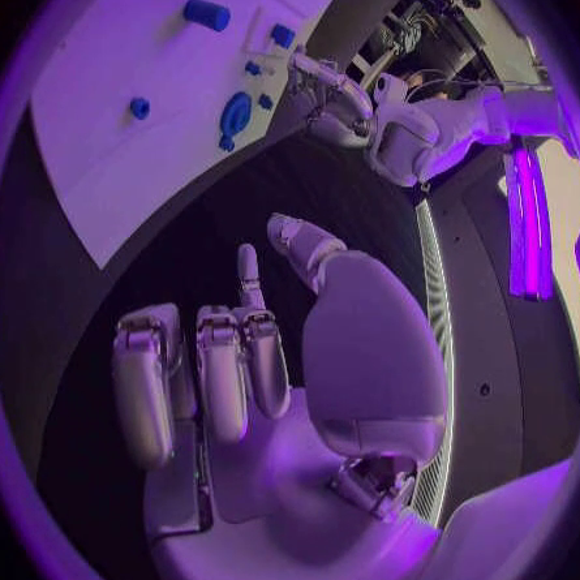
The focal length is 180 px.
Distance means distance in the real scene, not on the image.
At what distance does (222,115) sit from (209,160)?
0.07 meters

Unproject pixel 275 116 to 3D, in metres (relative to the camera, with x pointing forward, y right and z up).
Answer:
(0.335, -0.035, 0.327)

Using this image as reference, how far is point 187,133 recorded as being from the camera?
6.14 inches

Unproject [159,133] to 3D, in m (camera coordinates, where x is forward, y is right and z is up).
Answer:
(0.119, -0.130, 0.124)

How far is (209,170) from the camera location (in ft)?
0.90

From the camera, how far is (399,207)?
1.72 metres

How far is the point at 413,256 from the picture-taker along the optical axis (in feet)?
5.08

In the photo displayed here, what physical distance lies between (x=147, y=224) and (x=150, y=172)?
0.09 meters

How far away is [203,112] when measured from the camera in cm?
15.6

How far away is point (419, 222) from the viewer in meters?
1.99

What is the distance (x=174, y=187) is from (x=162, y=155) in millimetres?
61

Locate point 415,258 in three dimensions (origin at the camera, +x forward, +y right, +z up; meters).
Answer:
(1.542, 1.307, 0.263)

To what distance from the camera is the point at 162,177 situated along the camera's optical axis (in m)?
0.17

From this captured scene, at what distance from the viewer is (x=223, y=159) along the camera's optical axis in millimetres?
288

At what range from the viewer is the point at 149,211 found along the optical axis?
0.584 feet
